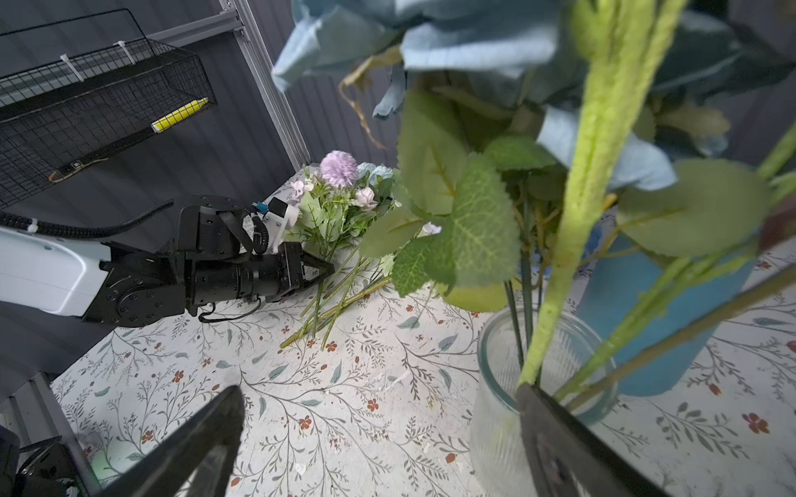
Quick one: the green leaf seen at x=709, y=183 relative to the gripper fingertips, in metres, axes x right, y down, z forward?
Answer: (0.108, -0.068, -0.003)
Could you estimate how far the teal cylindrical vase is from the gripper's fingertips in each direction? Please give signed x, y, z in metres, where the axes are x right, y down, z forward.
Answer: (0.259, 0.061, 0.161)
